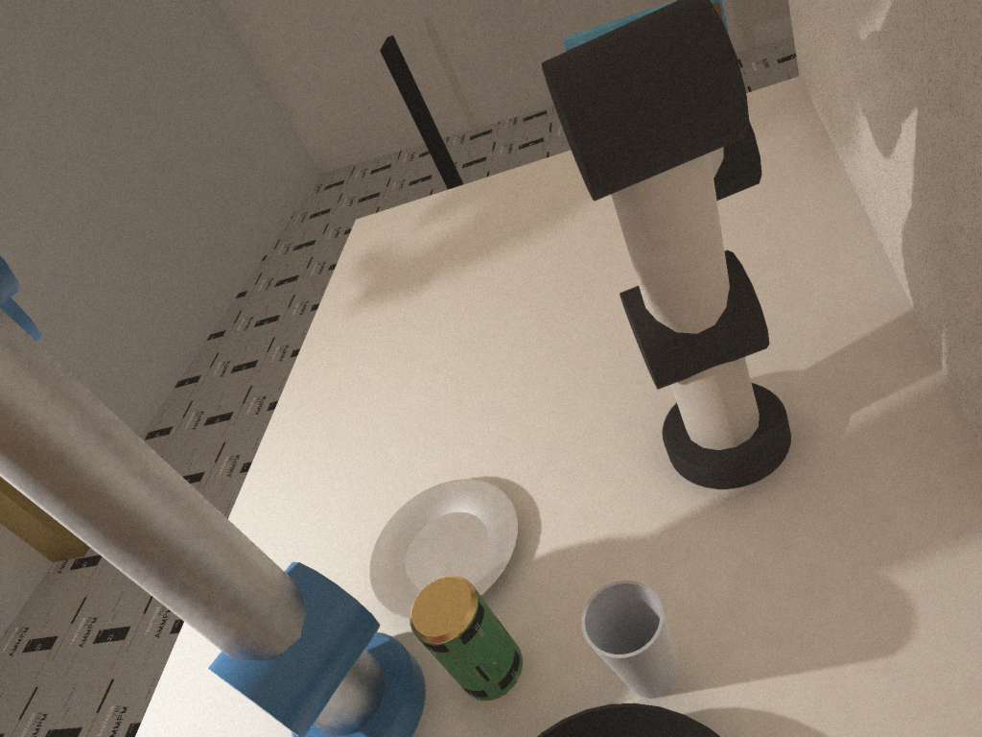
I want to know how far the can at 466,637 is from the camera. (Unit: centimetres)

65.8

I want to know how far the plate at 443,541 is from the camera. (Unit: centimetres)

88.7

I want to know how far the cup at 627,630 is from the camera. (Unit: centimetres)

68.4

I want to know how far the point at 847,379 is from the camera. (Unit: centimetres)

83.4

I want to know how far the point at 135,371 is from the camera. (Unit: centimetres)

317.4

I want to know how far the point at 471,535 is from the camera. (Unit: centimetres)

87.6

